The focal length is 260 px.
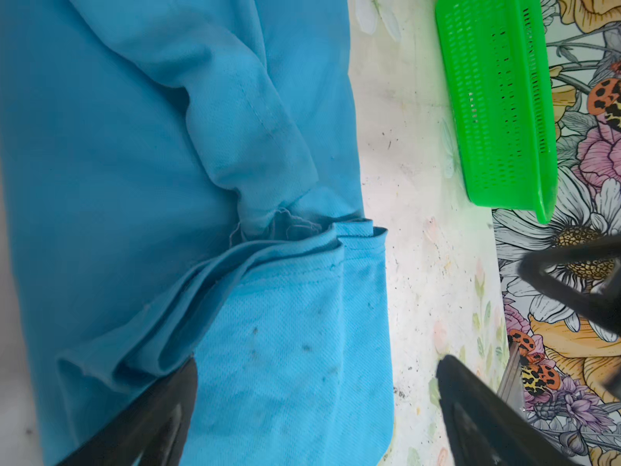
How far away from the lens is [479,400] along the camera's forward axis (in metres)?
0.072

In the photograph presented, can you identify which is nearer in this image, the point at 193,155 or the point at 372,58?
the point at 193,155

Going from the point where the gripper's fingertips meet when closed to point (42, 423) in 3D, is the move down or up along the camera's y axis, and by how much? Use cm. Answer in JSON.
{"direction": "down", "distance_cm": 1.8}

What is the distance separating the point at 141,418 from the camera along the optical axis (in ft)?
0.233

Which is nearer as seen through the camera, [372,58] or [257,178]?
[257,178]

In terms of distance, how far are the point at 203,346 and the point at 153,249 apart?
0.151ft

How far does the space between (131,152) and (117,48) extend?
3.9cm

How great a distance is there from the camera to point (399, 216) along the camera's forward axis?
0.282m

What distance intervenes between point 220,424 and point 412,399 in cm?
24.3

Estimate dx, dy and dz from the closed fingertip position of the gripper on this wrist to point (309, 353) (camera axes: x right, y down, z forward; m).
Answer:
(-0.003, 0.017, 0.057)

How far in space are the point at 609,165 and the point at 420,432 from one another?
541 mm

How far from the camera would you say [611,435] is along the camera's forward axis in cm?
53.4

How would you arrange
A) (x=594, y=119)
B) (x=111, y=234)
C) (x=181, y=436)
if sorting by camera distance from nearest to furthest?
(x=181, y=436) → (x=111, y=234) → (x=594, y=119)

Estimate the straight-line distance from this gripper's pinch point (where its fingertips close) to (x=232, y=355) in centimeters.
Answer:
5.1

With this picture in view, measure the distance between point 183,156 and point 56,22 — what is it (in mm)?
60

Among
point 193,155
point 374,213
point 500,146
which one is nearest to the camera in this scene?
point 193,155

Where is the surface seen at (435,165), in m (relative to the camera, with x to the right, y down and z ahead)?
(0.170, -0.086, 0.348)

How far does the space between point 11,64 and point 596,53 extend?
0.720m

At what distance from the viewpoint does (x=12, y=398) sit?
0.101 metres

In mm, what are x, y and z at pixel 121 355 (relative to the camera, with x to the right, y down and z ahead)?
(-60, 36, 86)

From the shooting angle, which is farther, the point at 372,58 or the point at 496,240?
the point at 496,240

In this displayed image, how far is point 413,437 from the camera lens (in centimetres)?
28.4

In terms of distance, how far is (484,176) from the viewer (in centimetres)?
38.7

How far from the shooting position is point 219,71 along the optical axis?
0.117 m

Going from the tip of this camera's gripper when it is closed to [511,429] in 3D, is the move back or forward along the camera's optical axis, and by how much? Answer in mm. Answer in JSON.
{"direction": "back", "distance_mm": 33}

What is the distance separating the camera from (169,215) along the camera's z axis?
0.124 m

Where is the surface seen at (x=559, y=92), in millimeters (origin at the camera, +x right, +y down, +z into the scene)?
(467, -247, 467)
